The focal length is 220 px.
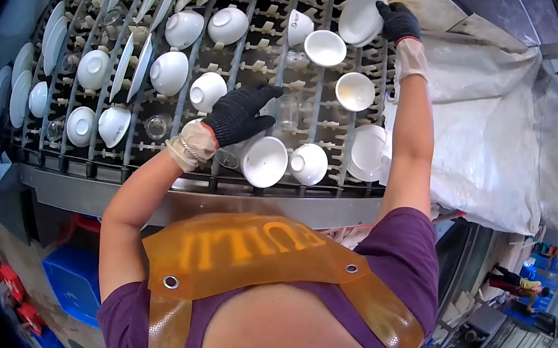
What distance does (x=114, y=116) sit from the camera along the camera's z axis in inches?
14.02

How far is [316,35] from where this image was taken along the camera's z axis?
41.2 centimetres

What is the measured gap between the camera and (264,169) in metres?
0.46

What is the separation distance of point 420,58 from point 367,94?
7.68 inches

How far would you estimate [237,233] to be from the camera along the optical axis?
265mm

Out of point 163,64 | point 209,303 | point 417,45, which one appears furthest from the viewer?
point 163,64

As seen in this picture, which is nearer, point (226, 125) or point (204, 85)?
point (226, 125)

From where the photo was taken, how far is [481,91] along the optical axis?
1.511ft

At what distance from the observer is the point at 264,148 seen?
0.48m

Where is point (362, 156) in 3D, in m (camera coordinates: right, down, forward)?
(0.213, -0.044, 0.536)

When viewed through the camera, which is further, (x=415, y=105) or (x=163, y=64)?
(x=163, y=64)

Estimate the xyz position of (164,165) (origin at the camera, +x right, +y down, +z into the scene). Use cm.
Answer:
(-16.2, -0.9, 27.9)

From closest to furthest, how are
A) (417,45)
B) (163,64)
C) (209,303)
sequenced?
1. (209,303)
2. (417,45)
3. (163,64)

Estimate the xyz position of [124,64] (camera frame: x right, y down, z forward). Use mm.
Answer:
(-297, -193, 298)

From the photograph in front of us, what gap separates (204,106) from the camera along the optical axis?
40.2 centimetres

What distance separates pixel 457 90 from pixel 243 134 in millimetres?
662

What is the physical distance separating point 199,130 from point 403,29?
1.255 ft

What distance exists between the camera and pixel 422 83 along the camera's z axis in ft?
0.95

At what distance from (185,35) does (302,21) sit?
257 mm

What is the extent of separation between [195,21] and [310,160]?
0.40 metres

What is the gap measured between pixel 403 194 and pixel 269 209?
284mm

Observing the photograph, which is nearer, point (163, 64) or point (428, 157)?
point (428, 157)

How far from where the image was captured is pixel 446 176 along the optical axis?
0.43m
